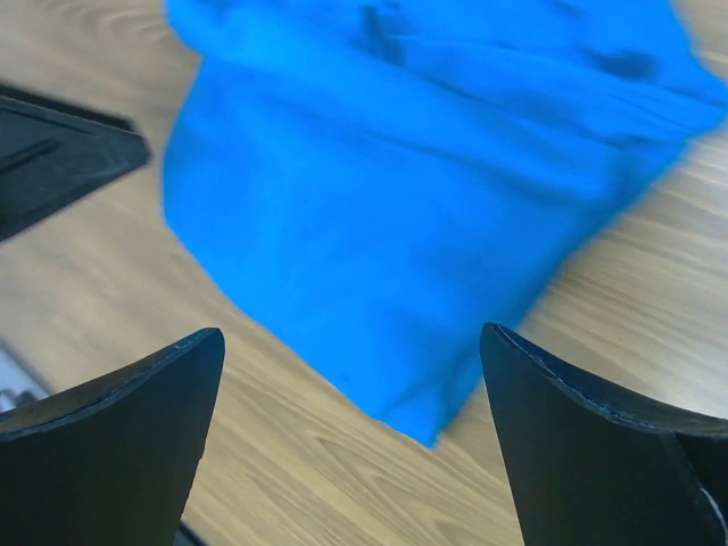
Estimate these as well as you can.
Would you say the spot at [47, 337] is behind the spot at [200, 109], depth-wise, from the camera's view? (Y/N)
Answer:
Y
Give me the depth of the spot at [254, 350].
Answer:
I'd estimate 32 cm.
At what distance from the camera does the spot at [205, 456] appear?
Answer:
About 38 cm.
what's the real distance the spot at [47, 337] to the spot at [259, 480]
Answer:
Close to 33 cm.
